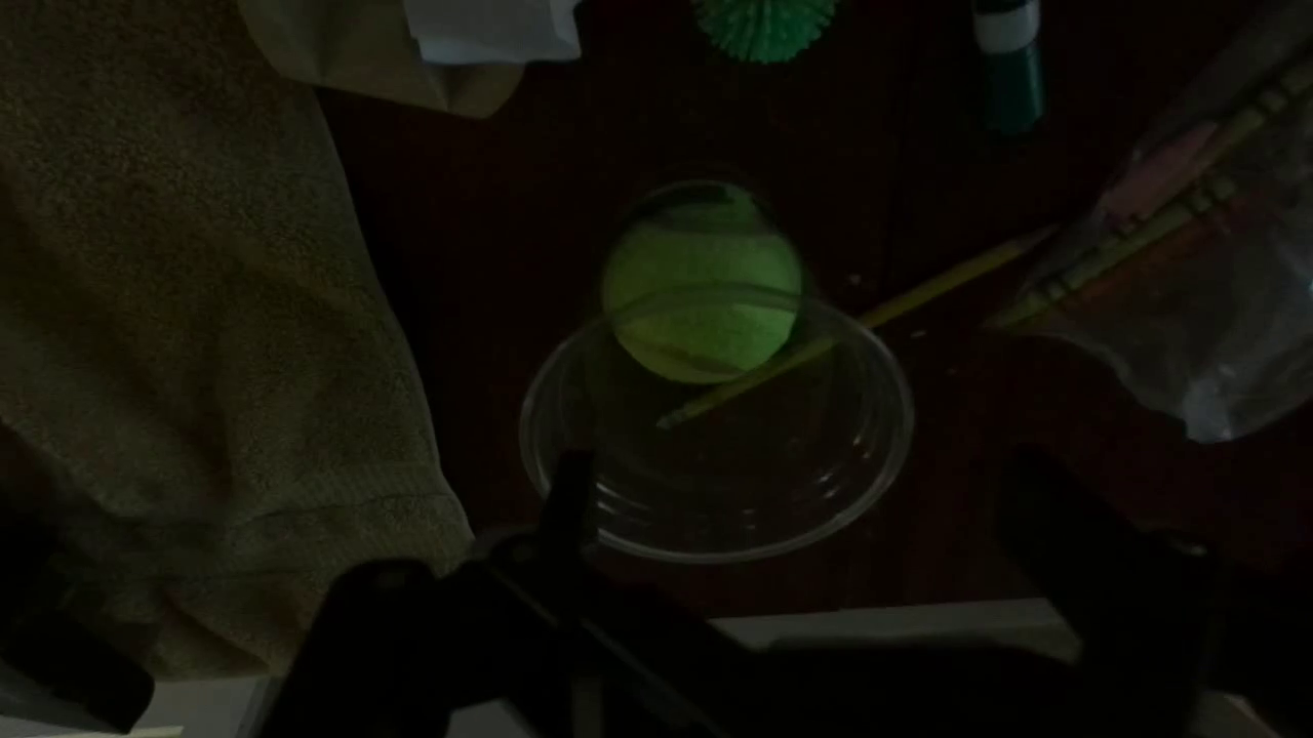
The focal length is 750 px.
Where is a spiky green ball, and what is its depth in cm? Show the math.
Position in the image: (750, 39)
Edges: (704, 31), (822, 31)
Size in pixels = 822 - 704 = 118 px
Real size ≈ 3.1 cm
Depth = focal length * real size / size in pixels = 750 * 3.1 / 118 = 19.7 cm
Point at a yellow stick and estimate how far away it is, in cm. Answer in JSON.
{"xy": [1009, 249], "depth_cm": 26.7}
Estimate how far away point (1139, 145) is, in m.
0.243
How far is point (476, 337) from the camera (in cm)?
29.5
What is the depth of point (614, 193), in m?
0.253
